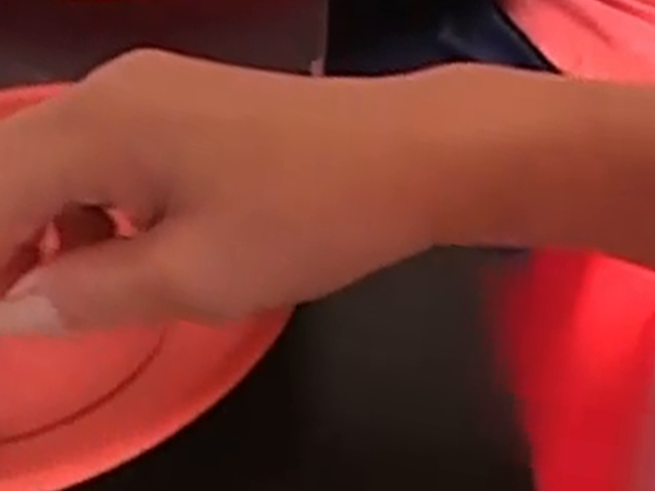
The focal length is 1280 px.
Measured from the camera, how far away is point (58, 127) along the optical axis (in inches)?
11.62

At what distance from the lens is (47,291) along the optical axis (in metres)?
0.318

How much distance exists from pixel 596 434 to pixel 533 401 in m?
0.056

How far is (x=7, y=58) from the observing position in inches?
24.01

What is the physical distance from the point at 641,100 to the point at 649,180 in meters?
0.024

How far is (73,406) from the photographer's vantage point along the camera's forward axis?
1.220 ft

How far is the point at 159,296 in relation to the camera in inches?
11.92

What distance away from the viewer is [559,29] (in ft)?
2.687

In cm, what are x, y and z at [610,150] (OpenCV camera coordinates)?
(6.6, -2.2, 30.2)

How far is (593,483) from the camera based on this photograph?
3.321ft

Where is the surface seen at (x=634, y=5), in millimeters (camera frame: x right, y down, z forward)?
(191, -149, 800)

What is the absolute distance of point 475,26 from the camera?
33.03 inches

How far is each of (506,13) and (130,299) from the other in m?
0.583

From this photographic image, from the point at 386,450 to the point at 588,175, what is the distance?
123mm

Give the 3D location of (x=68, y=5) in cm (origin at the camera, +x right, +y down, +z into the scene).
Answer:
(-12.4, -11.4, 60.4)

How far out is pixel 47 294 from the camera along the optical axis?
1.046ft
